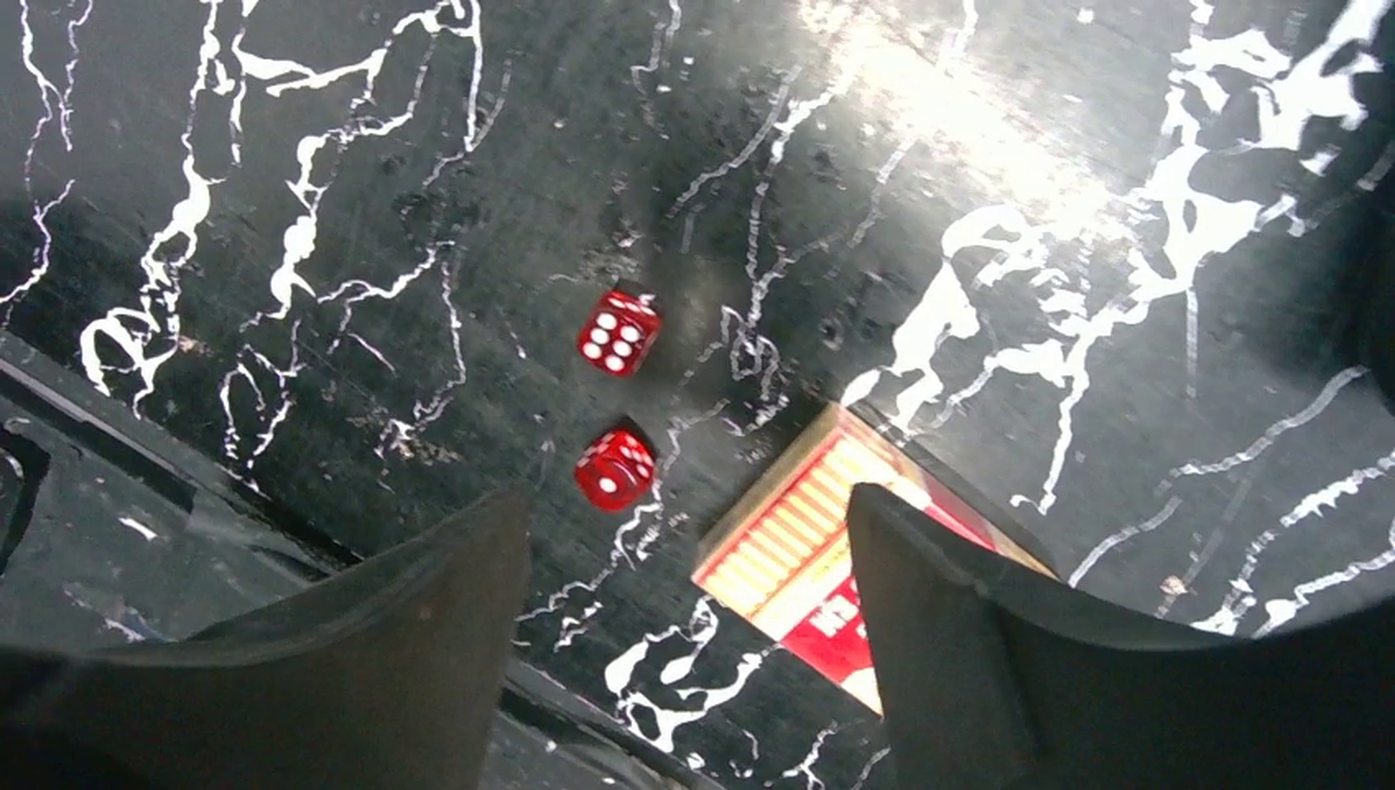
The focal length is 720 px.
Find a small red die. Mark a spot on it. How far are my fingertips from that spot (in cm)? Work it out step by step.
Where the fingertips would meet: at (689, 494), depth ≈ 14.9 cm
Small red die: at (617, 460), depth ≈ 20.6 cm
Ahead = object depth - fingertip depth = 20.6 - 14.9 = 5.7 cm
Right of the fingertips ≈ -2.2 cm
Down from the fingertips ≈ -0.2 cm
Distance = sqrt(ahead^2 + right^2 + down^2) = sqrt(5.7^2 + (-2.2)^2 + (-0.2)^2) = 6.1 cm
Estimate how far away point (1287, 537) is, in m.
0.206
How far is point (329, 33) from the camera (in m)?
0.188
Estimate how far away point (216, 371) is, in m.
0.229
